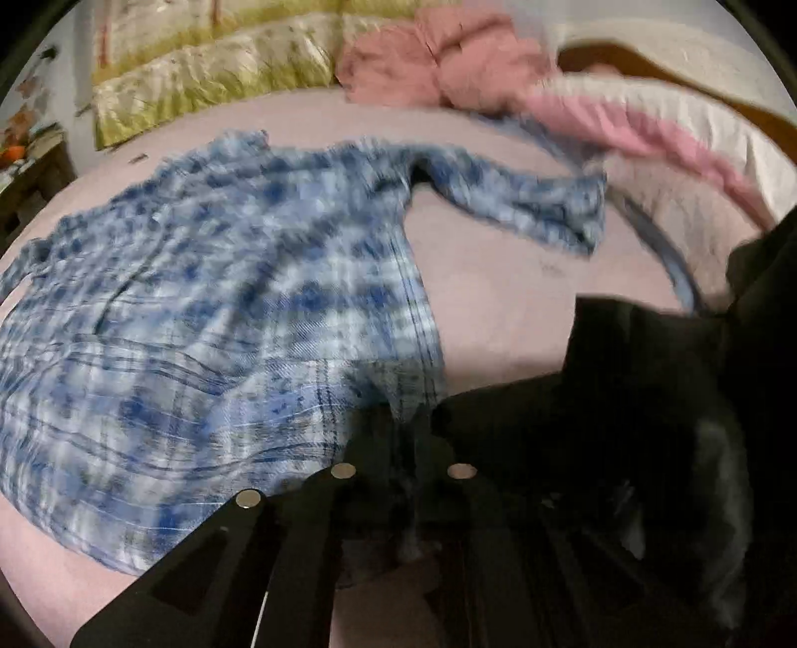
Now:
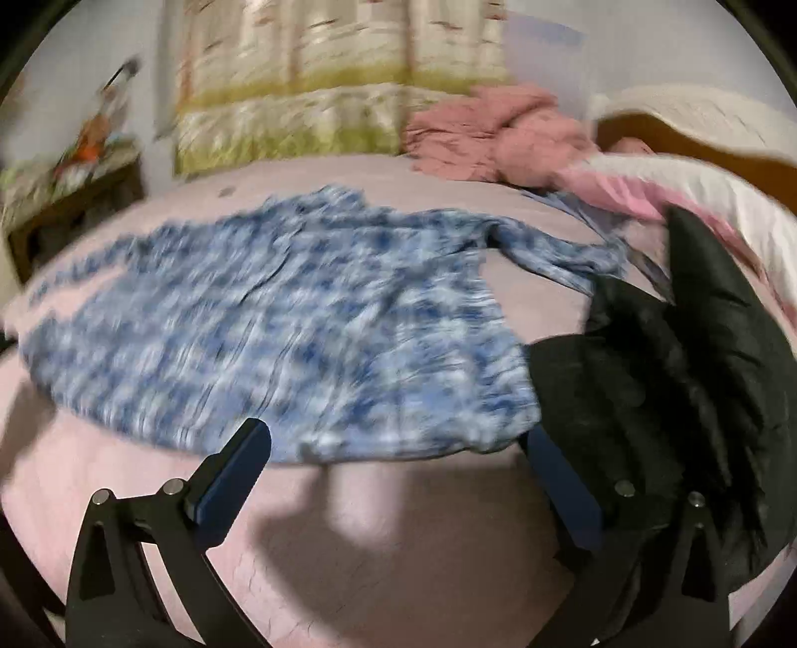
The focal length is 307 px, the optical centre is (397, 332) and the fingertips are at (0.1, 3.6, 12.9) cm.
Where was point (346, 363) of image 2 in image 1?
[185, 411]
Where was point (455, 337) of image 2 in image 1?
[346, 345]
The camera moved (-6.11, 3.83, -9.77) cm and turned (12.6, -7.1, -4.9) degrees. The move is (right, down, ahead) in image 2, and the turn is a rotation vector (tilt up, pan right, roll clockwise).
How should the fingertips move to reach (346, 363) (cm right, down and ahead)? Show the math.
Match in image 1: (185, 411)
Lens distortion: too large to triangulate
Depth by eye ≈ 22.3 cm
Right of the camera = (x - centre x) × depth / focal length = (346 - 397) × 22.3 / 307 = -3.7 cm
Down from the camera = (y - centre y) × depth / focal length = (363 - 332) × 22.3 / 307 = 2.3 cm
From the fingertips = (right, down, depth) - fingertips = (-3.7, 2.3, 22.3) - (0.1, 3.6, 12.9) = (-3.8, -1.3, 9.4) cm
Is that point where the fingertips would close? no
